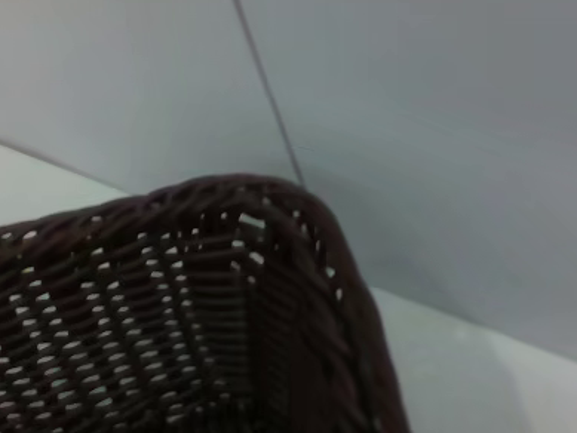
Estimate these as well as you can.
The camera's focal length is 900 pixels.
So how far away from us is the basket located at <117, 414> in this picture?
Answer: 36.0cm
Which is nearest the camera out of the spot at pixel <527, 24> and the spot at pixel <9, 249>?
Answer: The spot at pixel <527, 24>
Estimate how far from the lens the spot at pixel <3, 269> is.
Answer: 31.3cm
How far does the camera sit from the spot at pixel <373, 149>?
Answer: 31.0cm
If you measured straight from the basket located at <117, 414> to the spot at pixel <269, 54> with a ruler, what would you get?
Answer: 15.9cm
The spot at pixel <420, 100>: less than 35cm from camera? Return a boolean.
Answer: True
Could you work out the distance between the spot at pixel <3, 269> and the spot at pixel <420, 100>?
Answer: 15.4cm
